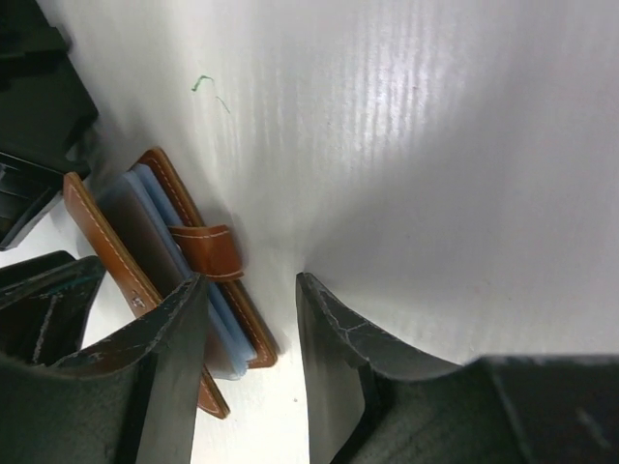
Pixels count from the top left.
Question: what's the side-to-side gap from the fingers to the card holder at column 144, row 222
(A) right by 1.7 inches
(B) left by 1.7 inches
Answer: (B)

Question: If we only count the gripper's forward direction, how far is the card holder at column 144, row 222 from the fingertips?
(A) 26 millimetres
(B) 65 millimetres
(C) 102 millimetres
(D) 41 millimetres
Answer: (A)

